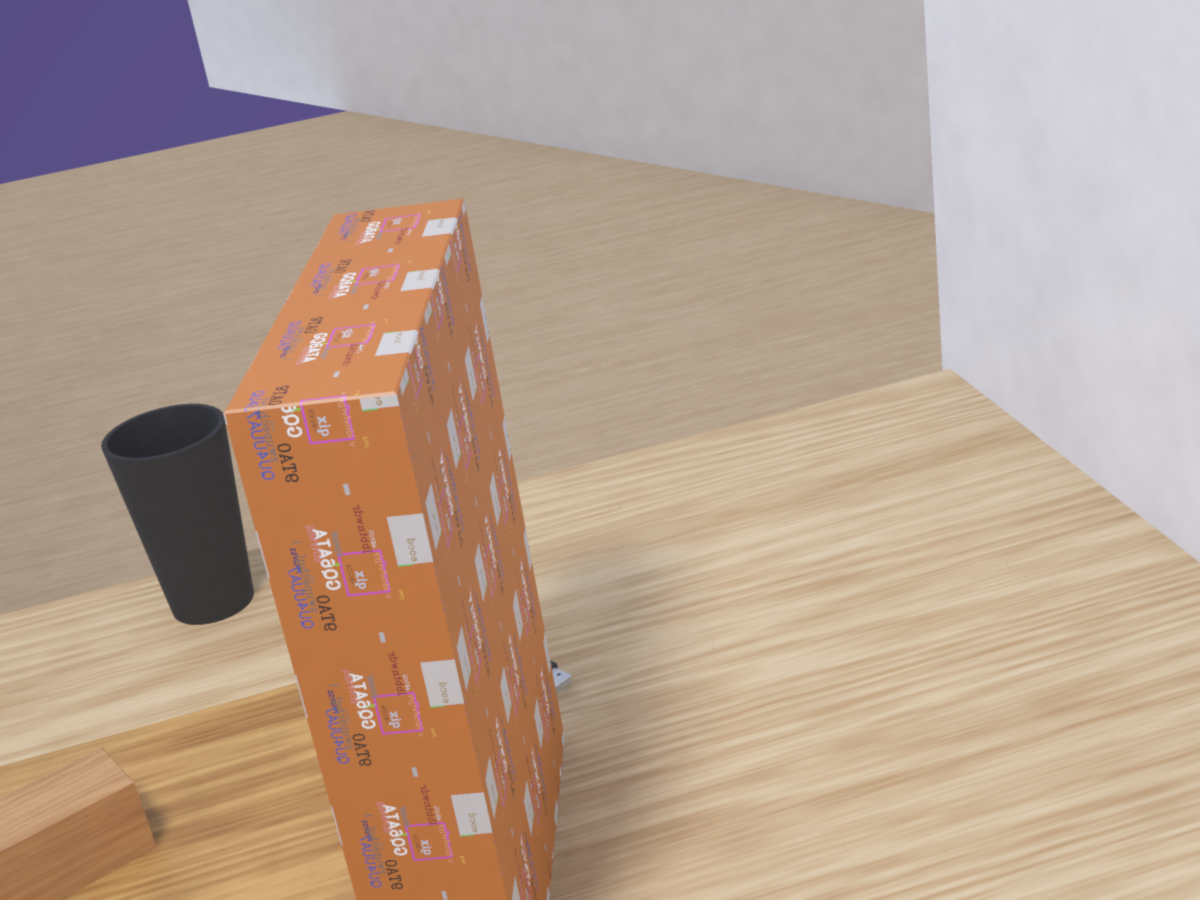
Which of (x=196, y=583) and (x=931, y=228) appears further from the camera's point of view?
(x=931, y=228)

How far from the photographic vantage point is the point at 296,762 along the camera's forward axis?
78.8 centimetres

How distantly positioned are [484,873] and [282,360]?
0.196 m

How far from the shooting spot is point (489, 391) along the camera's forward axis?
0.666 meters

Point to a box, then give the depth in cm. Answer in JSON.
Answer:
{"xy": [405, 561], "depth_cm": 52.0}

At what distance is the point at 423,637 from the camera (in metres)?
0.533

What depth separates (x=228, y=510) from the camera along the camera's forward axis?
2.946 ft

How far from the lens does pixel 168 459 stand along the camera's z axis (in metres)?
0.860

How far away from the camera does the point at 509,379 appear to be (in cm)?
306.9

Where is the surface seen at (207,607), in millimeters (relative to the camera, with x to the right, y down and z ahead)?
(-220, 88, 912)

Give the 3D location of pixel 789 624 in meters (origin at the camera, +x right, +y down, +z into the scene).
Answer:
(0.097, 0.089, 0.835)

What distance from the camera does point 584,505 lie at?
3.210ft

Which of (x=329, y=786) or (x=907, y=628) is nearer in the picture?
(x=329, y=786)

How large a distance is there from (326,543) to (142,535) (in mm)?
411

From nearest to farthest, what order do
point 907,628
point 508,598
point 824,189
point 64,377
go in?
point 508,598 < point 907,628 < point 64,377 < point 824,189

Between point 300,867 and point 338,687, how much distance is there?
20.9 cm

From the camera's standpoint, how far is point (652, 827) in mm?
711
